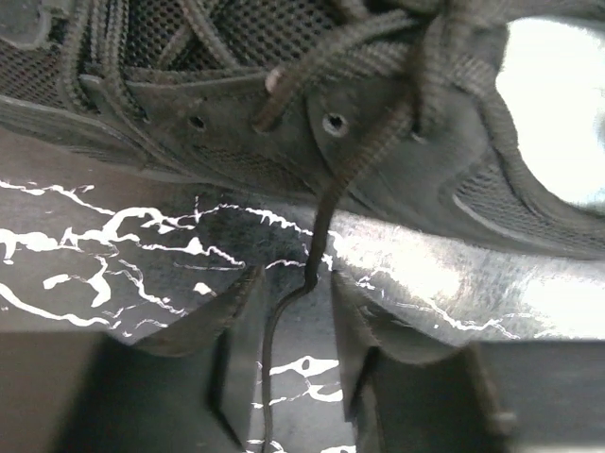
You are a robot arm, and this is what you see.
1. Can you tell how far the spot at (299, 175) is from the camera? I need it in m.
0.08 m
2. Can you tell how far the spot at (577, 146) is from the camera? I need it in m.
0.12 m
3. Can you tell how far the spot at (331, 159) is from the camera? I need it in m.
0.07 m
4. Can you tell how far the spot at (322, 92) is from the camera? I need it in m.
0.06 m
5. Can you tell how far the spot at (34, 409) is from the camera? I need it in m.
0.03 m
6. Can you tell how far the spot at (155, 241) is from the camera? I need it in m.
0.17 m
